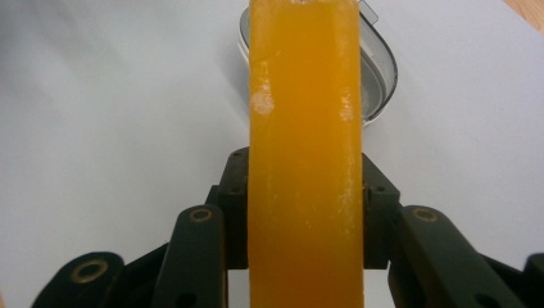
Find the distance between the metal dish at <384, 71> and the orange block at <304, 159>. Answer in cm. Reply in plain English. The real-world distance between the metal dish at <384, 71> and the orange block at <304, 159> is approximately 15.0cm.
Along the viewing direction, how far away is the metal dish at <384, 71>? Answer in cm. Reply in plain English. In camera coordinates, the metal dish at <384, 71> has a depth of 19.0cm.
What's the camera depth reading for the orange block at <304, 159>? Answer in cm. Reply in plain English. By my estimate, the orange block at <304, 159> is 7.0cm from the camera.
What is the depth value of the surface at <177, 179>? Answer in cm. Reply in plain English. The camera sees the surface at <177, 179> at a depth of 23.2cm.
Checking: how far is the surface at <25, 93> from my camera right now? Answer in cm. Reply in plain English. The z-distance from the camera to the surface at <25, 93> is 25.7cm.
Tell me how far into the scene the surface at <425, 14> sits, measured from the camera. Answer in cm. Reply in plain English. The camera is separated from the surface at <425, 14> by 26.5cm.
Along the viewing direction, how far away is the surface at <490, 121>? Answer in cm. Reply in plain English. Measured from the camera, the surface at <490, 121> is 23.5cm away.
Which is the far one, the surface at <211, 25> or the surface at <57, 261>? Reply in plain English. In this photo, of the surface at <211, 25> and the surface at <57, 261>, the more distant one is the surface at <211, 25>.
